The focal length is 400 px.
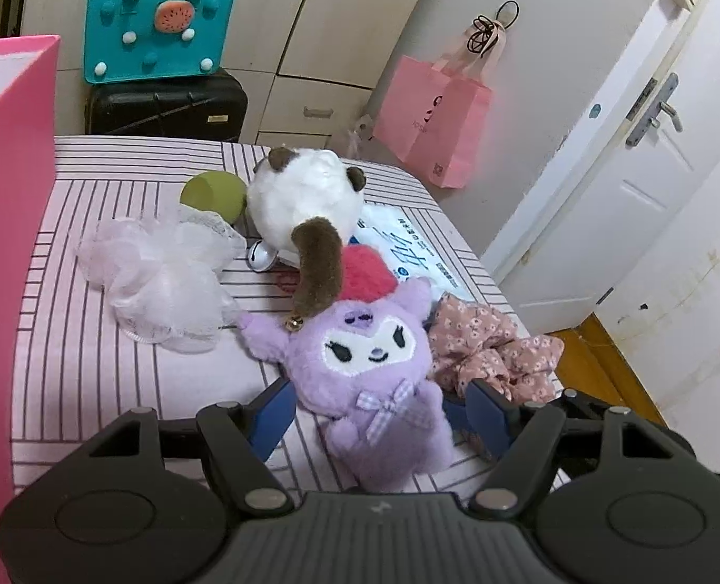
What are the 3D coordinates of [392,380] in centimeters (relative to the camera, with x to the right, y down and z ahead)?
(1.5, 4.0, 17.5)

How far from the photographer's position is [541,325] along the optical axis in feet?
4.371

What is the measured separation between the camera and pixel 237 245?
0.633 feet

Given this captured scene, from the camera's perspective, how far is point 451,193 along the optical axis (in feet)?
3.039

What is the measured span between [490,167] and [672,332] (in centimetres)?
113.5

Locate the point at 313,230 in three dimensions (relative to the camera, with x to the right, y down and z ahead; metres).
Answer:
(-0.023, -0.030, 0.188)

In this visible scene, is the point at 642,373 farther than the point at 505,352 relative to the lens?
Yes

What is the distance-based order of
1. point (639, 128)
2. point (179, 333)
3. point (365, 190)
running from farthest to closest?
point (639, 128) → point (365, 190) → point (179, 333)

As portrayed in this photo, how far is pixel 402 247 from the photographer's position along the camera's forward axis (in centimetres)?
28.8

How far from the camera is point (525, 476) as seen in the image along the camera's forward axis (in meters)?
0.061

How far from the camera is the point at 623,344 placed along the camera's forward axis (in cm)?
140.7

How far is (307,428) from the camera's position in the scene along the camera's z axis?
0.179 m

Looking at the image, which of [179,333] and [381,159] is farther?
[381,159]

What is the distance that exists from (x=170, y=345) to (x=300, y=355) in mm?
65

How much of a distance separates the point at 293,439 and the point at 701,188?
1.671 meters

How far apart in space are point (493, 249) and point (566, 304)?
0.623 meters

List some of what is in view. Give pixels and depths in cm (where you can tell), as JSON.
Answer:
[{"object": "gingham bow", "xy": [387, 404], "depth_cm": 17.0}, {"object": "olive green ball", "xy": [211, 195], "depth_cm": 21.8}, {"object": "crumpled pink floral cloth", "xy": [485, 348], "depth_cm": 22.9}, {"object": "black hard-shell suitcase", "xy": [164, 103], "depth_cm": 62.7}, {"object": "pink paper carrier bag", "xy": [433, 122], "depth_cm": 85.6}, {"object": "white mesh bath puff", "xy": [164, 280]}]

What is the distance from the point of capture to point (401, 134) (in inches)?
36.98
